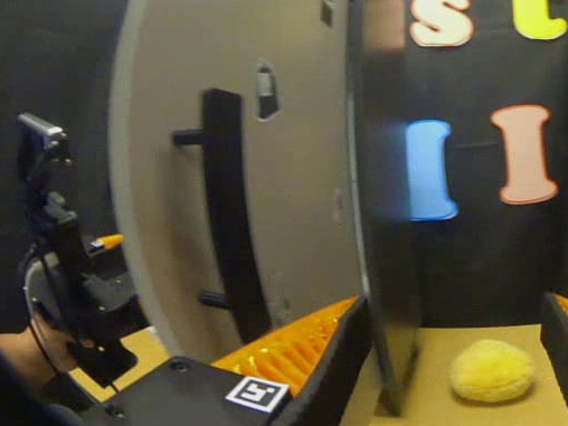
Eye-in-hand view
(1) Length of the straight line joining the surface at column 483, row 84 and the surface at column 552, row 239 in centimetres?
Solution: around 47.1 cm
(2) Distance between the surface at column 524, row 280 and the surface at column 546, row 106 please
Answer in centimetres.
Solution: around 49.5 cm
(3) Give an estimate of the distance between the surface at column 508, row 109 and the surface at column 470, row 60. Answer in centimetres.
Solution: around 17.1 cm
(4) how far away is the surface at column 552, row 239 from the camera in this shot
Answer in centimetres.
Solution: around 66.2 cm
